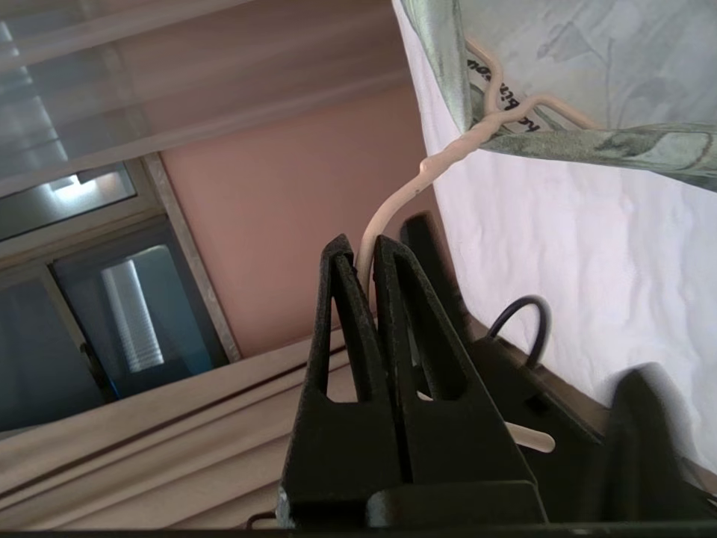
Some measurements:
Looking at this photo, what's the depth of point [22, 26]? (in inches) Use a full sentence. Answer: The estimated depth of point [22, 26] from the camera is 41 inches.
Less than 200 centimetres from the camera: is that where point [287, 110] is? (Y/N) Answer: Y
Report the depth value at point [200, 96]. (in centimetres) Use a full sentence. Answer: The depth of point [200, 96] is 121 centimetres.
